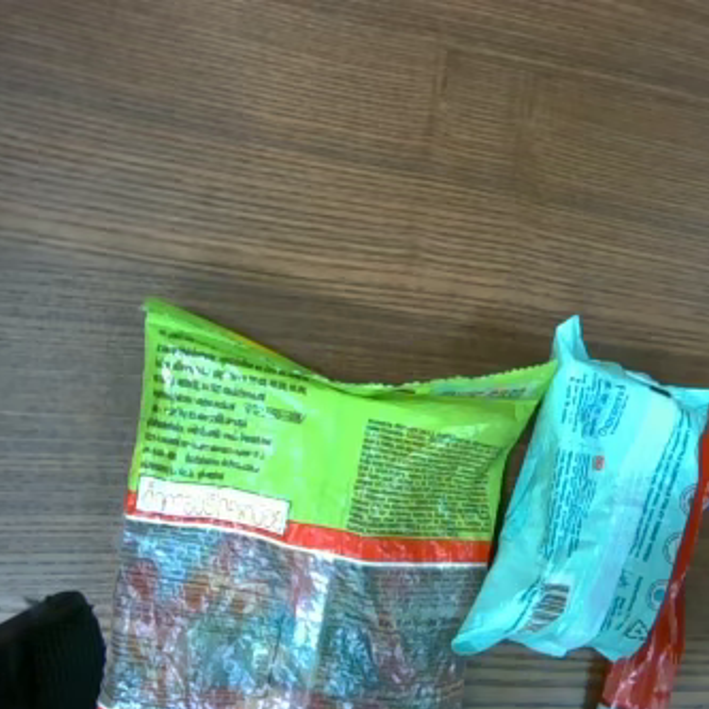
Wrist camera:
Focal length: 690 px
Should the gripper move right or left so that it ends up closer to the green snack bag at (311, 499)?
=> left
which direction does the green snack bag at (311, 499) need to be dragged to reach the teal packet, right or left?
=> right
